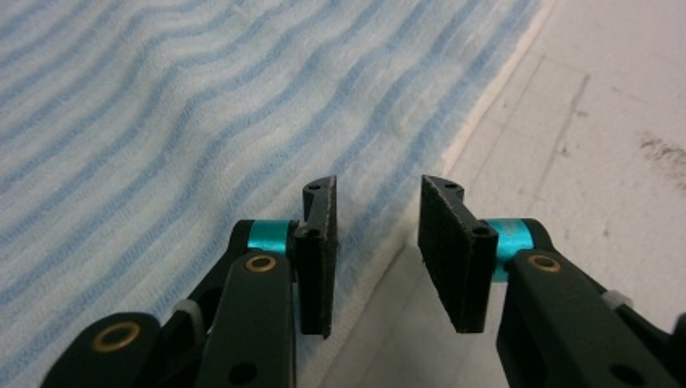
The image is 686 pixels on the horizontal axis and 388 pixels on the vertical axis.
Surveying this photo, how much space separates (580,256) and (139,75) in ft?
0.59

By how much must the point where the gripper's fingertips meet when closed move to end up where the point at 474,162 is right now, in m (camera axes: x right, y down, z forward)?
(0.039, -0.018, 0.014)

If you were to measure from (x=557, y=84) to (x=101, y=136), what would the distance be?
7.22 inches

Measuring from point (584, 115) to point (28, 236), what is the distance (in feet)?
0.67

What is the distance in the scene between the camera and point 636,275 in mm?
107

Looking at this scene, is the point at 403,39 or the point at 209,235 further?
the point at 403,39

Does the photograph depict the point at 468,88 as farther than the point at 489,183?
Yes

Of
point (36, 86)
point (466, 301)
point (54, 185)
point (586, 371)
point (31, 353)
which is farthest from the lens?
point (36, 86)

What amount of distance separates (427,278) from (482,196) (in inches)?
1.42

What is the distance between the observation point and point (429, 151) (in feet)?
0.42

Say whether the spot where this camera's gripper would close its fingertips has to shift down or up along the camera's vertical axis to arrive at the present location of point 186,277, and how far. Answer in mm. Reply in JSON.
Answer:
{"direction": "down", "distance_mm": 19}

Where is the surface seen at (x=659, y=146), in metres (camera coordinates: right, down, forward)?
(0.118, -0.018, 0.131)

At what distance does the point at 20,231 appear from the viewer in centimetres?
11.3

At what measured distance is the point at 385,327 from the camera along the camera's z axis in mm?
99

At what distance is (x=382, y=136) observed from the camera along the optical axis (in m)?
0.13

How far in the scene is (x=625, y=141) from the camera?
0.13 meters

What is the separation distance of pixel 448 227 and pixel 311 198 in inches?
1.32

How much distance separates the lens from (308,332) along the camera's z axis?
7.6cm

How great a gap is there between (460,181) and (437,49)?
0.07 m

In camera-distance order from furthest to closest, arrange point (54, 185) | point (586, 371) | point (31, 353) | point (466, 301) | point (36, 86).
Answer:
1. point (36, 86)
2. point (54, 185)
3. point (31, 353)
4. point (466, 301)
5. point (586, 371)

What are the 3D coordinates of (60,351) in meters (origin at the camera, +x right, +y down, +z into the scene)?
(-0.077, 0.043, 0.095)

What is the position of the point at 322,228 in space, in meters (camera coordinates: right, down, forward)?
(-0.004, 0.007, 0.073)

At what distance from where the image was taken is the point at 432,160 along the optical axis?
0.13 meters

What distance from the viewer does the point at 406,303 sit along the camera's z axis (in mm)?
102

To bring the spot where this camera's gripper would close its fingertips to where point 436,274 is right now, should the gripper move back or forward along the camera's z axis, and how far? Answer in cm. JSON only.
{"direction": "back", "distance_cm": 2.3}

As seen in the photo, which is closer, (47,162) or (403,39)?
(47,162)

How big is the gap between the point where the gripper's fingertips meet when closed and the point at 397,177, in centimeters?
2.0
